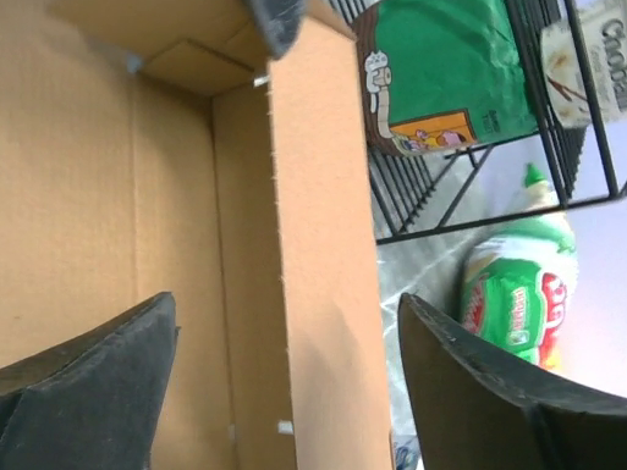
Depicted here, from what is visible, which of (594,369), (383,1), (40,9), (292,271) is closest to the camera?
(292,271)

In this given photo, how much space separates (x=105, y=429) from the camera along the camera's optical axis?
96 millimetres

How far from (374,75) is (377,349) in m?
0.218

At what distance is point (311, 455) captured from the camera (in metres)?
0.166

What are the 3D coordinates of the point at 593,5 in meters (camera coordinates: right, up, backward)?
(0.165, 0.135, -0.287)

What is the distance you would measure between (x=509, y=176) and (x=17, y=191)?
1.823 ft

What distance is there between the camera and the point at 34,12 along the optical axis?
19.6cm

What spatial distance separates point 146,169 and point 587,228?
1.759ft

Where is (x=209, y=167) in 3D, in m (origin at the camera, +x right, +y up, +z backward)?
(-0.055, 0.035, -0.254)

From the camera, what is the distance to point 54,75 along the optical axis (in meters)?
0.199

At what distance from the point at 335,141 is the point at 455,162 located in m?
0.380

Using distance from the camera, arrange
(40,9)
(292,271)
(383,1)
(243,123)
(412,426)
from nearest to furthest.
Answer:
(292,271) < (40,9) < (243,123) < (383,1) < (412,426)

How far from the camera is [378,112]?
1.146 ft

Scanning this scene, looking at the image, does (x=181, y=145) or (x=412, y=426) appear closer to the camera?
(x=181, y=145)

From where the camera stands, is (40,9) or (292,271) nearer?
(292,271)

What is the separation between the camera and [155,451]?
20.4cm

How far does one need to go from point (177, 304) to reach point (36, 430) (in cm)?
15.6

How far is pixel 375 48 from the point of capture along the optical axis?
0.341m

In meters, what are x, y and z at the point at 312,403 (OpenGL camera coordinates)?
(0.000, -0.060, -0.170)

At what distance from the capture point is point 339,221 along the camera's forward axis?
19.5 centimetres

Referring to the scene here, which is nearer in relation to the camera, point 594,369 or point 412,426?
point 412,426

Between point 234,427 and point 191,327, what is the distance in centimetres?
5.6

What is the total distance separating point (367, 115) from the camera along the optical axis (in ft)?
1.166
